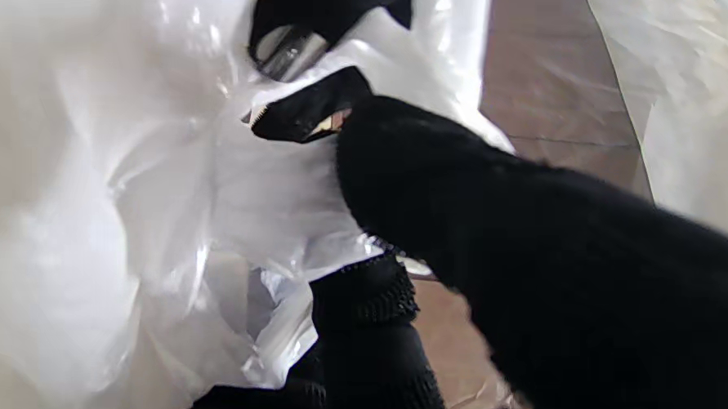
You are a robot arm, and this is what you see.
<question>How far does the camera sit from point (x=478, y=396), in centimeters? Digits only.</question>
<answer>57.3</answer>
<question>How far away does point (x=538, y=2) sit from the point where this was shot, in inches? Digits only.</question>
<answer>34.9</answer>
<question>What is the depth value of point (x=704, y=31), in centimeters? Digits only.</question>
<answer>90.1</answer>
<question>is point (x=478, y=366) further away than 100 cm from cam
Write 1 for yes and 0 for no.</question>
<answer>0</answer>
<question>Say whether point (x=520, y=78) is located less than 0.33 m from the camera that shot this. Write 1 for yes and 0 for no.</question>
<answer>0</answer>
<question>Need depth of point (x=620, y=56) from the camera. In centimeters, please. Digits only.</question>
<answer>82.8</answer>
